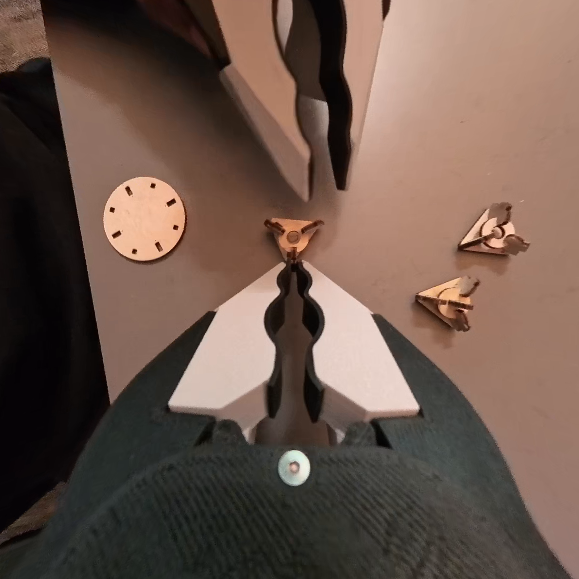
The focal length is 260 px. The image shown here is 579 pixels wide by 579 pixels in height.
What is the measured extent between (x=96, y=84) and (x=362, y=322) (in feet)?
0.74

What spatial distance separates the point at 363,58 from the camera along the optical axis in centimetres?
10.4

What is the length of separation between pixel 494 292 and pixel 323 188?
121 mm

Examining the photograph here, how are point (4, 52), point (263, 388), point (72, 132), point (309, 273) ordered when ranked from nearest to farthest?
1. point (263, 388)
2. point (309, 273)
3. point (72, 132)
4. point (4, 52)

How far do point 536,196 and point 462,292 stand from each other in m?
0.08

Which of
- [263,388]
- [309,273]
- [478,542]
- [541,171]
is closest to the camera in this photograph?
[478,542]

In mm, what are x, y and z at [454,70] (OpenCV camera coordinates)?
(100, -133, 156)

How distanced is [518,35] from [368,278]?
170mm

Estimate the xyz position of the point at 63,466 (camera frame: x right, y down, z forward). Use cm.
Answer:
(-19.3, 15.1, 23.2)

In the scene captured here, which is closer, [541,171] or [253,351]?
[253,351]

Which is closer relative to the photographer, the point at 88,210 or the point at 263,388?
the point at 263,388

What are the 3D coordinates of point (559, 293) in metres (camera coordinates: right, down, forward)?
(0.160, 0.003, 0.152)

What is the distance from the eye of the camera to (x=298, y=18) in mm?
119

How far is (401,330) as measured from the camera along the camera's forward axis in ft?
0.53

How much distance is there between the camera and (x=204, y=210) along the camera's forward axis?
0.17m

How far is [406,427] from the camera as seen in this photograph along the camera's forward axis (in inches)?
2.37

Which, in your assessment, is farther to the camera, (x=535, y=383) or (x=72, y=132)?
(x=72, y=132)

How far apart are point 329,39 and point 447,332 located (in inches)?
6.25

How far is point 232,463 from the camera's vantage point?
51 mm

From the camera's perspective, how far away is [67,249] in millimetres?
178

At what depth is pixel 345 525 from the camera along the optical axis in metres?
0.04

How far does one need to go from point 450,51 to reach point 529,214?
11.0cm

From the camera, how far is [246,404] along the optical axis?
0.221 ft
